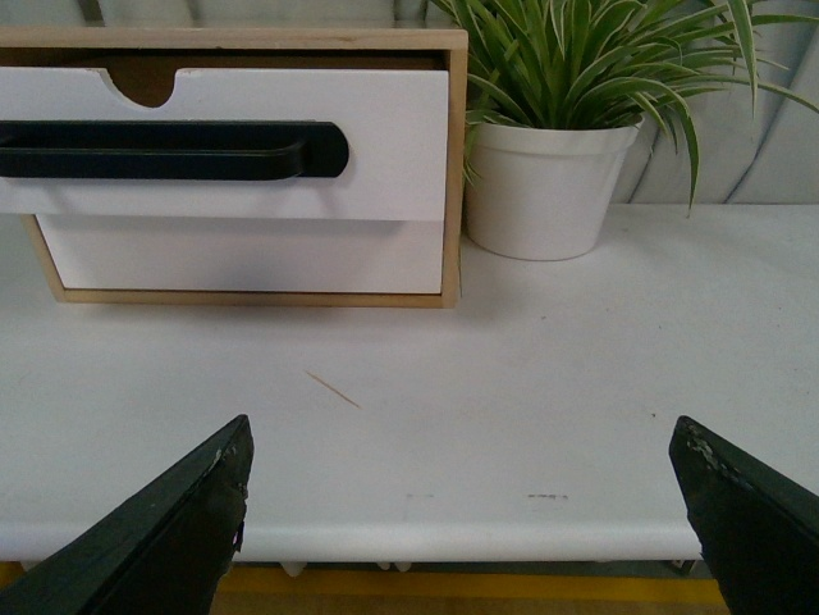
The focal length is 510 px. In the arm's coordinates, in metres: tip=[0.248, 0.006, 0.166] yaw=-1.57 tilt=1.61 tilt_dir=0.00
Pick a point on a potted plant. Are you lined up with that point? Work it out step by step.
Potted plant: at (567, 73)
Where the gripper would land if it went straight down: below the picture
Offset right in the picture ≈ 0.126 m
Offset up in the picture ≈ 0.397 m
Picture right, in the arm's axes = (cos(yaw), sin(yaw)) = (cos(-1.57), sin(-1.57)) = (0.001, -1.000)
Picture up, in the arm's axes = (-sin(yaw), cos(yaw)) = (1.000, 0.001)
Move = offset right × picture right + offset up × picture up = 0.126 × (0.001, -1.000) + 0.397 × (1.000, 0.001) = (0.397, -0.126) m
Goal = tip + move = (0.248, 0.006) + (0.397, -0.126) = (0.645, -0.120) m
Length of the move = √(0.397² + (-0.126)²) = 0.417 m
Lined up (within 0.02 m)? 0.417 ≥ 0.02, so no
